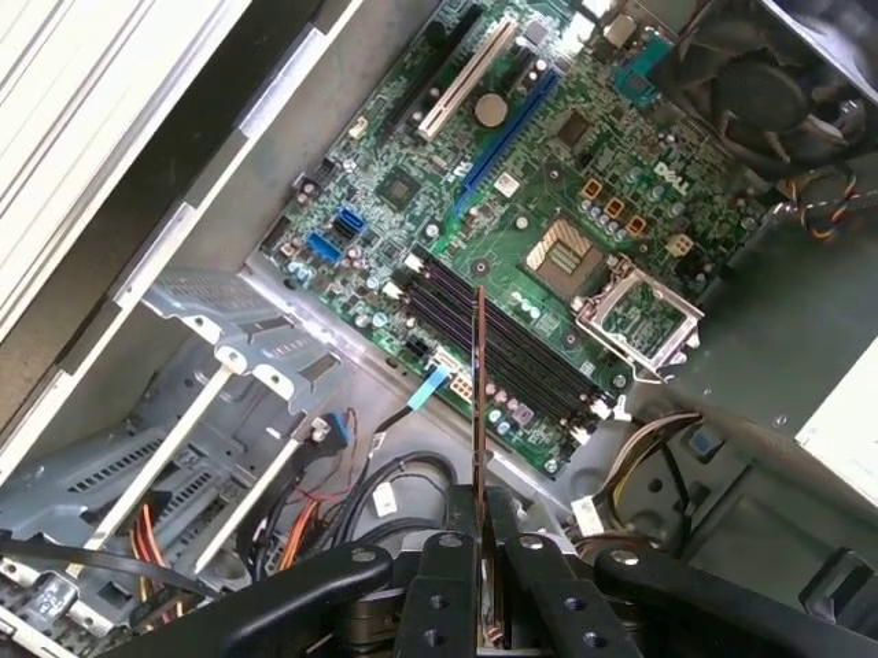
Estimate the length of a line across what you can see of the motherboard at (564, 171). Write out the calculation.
Real size: about 24.7 cm
Edges: (415, 372), (666, 36)
Size in the image = sqrt((666 - 415)^2 + (372 - 36)^2) = 419 px
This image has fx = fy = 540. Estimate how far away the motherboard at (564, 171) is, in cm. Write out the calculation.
Depth = focal length * real size / size in the image = 540 * 24.7 / 419 = 31.8 cm
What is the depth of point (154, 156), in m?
0.184
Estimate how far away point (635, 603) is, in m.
0.100
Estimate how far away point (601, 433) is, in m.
0.371
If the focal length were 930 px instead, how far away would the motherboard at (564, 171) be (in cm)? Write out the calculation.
Depth = focal length * real size / size in the image = 930 * 24.7 / 419 = 54.8 cm
